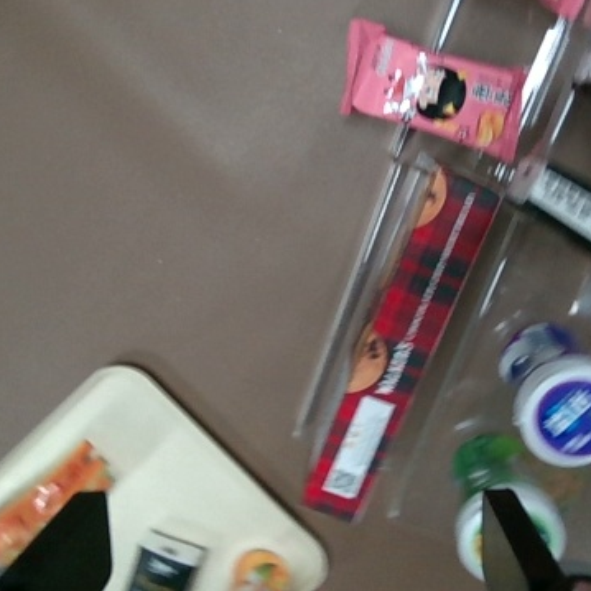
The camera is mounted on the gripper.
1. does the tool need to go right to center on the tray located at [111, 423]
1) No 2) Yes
1
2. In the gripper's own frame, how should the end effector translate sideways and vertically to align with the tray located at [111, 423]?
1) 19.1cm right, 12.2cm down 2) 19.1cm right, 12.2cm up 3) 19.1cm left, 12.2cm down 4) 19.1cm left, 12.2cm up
3
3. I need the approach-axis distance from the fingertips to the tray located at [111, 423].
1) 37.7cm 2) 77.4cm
1
